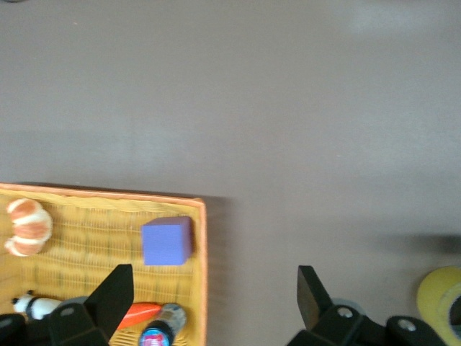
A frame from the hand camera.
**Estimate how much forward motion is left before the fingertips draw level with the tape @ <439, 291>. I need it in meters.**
Approximately 0.215 meters.

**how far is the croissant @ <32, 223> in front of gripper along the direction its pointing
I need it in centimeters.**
It's 28.5 centimeters.

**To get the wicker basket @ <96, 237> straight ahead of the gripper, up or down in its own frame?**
It's down.

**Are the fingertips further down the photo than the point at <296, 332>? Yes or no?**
No.

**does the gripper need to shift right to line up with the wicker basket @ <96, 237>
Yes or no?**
no

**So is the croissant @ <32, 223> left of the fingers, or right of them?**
It's left for the croissant @ <32, 223>.

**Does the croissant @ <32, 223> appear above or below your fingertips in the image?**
In the image, the croissant @ <32, 223> is above the fingertips.

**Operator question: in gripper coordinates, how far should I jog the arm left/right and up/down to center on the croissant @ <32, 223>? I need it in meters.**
Move the gripper 0.318 meters to the left and 0.041 meters down.

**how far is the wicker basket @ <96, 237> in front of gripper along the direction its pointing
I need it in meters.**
I'd say 0.316 meters.

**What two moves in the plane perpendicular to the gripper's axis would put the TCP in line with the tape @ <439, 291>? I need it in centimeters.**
The sideways and vertical offset from the gripper's axis to the tape @ <439, 291> is 30.0 centimeters to the right and 11.9 centimeters down.

